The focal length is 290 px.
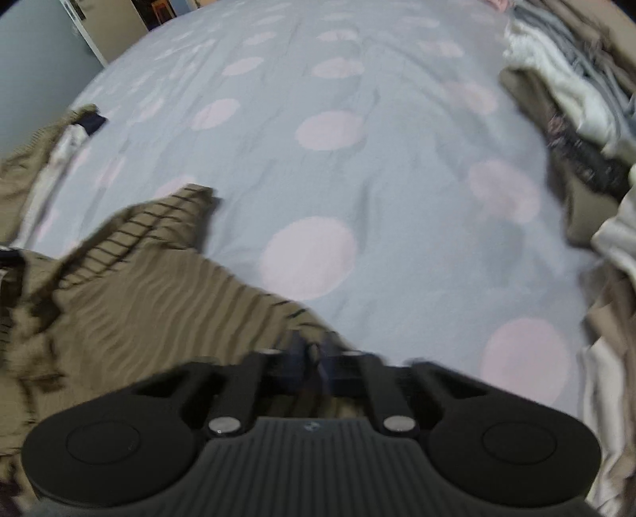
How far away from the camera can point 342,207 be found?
0.246 meters

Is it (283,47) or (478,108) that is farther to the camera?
(283,47)

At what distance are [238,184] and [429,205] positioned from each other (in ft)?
0.596

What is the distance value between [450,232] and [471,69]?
29.4cm

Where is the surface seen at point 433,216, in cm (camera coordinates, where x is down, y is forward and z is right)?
(-4.2, 22.7, 9.6)

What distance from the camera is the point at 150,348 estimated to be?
16.5 cm

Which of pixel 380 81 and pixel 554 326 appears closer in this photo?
pixel 554 326

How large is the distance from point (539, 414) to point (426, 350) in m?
0.139

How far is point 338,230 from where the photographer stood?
23.7 centimetres

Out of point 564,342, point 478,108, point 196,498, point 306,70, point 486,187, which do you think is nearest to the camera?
point 196,498

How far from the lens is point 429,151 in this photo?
0.257m

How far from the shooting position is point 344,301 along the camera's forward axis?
0.693ft

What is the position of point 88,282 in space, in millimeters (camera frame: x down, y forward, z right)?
(12, 199, -194)

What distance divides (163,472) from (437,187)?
0.262 metres

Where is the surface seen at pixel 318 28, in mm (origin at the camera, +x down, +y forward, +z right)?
(-477, 451, 5)

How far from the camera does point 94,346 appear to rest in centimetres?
17.2

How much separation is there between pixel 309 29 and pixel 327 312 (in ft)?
1.859

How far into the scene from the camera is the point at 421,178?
0.245 meters

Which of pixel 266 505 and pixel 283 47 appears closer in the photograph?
pixel 266 505

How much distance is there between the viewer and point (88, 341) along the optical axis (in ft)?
0.573

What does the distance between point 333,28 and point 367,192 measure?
44.7 cm

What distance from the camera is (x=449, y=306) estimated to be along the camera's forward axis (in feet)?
0.639

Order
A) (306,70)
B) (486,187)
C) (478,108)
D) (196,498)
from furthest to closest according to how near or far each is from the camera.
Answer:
(306,70)
(478,108)
(486,187)
(196,498)
